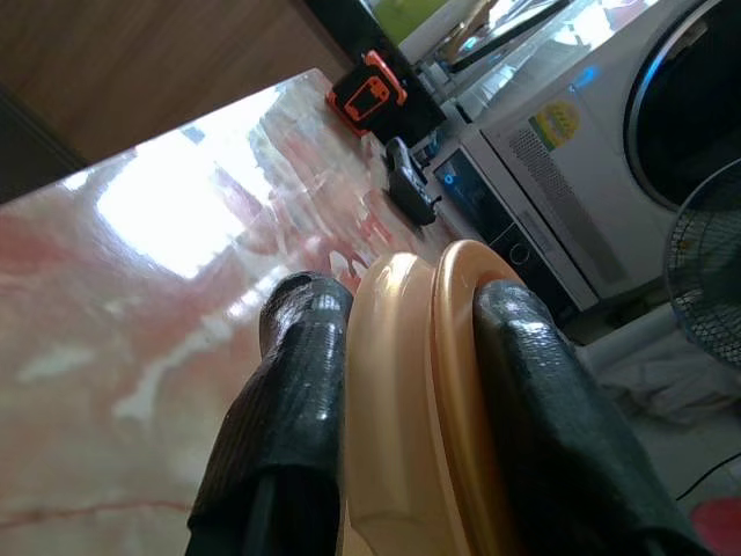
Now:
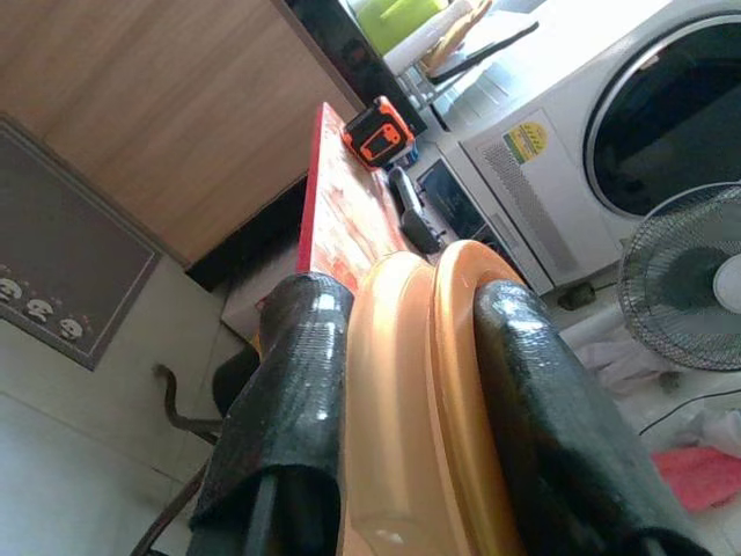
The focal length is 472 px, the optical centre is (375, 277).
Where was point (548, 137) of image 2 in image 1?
[580, 118]
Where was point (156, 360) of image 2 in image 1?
hidden
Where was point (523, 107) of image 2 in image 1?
[550, 85]
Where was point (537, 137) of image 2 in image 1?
[568, 118]
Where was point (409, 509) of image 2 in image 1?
moved
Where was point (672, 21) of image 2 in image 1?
out of view
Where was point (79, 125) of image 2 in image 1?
[96, 121]
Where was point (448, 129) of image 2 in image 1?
[470, 119]
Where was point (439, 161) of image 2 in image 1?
[458, 151]
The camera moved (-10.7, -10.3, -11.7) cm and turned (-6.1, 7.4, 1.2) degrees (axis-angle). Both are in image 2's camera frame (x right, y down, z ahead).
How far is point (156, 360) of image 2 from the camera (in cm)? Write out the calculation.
In image 1: hidden, so can't triangulate
Estimated depth ≈ 107.6 cm
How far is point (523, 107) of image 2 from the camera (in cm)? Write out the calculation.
In image 1: (550, 85)
Lens distortion: small
Corrected for the turn = (550, 85) rotated by (6.1, -7.4, -1.2) degrees = (486, 29)
Parallax in y = 29 - 107 = -78 px
Pixels from centre = 29 - 277 = -248 px
Depth = (focal length * move down - pixels from centre * move ahead) / parallax = (472 * (-10.3) - (-248) * (-11.7)) / (-78) = (-4861.6 - 2901.6) / (-78) = -7763.2 / (-78) = 99.5 cm
